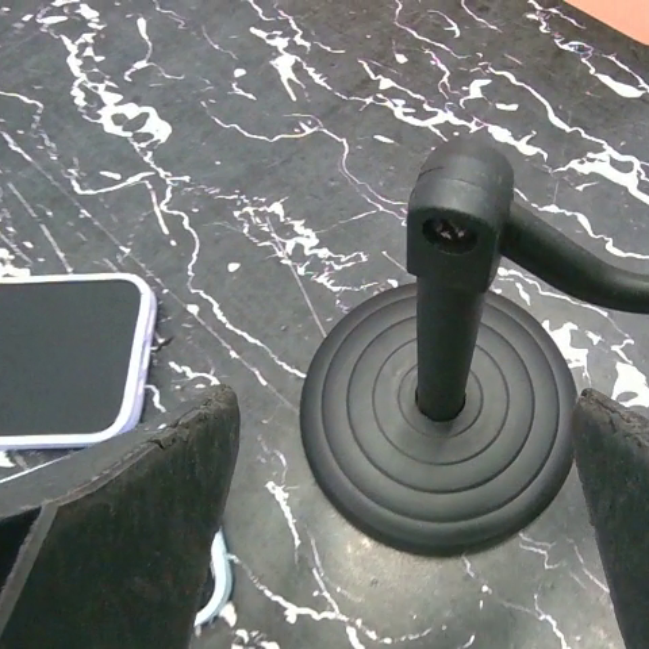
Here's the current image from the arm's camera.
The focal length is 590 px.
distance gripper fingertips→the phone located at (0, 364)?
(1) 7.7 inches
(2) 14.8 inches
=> (1) 7.7 inches
